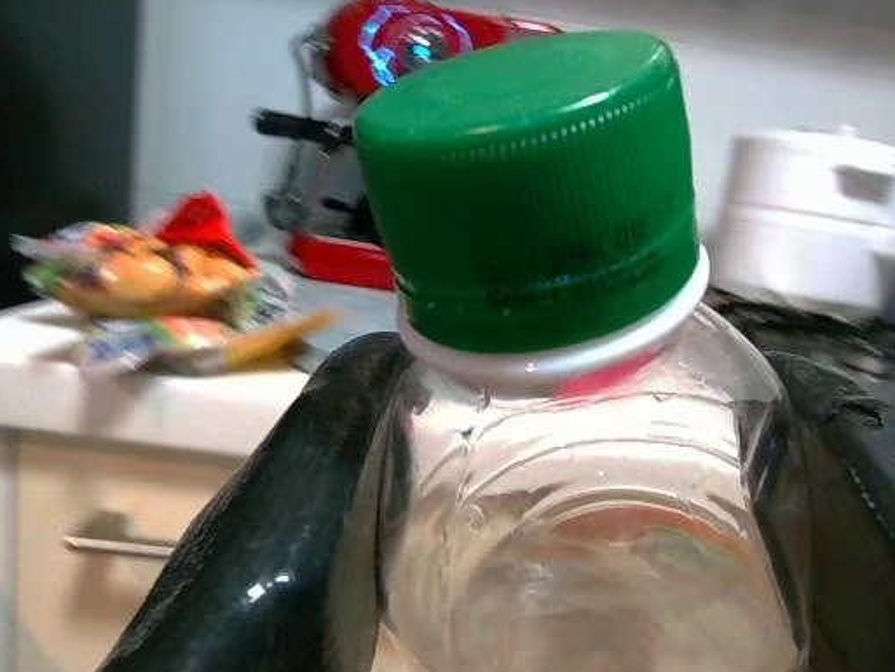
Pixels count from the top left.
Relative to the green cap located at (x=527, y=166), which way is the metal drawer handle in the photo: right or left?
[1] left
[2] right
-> [1]
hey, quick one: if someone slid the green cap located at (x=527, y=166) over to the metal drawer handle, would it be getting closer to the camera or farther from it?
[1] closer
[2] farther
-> [2]
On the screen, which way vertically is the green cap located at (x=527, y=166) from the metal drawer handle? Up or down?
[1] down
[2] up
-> [2]
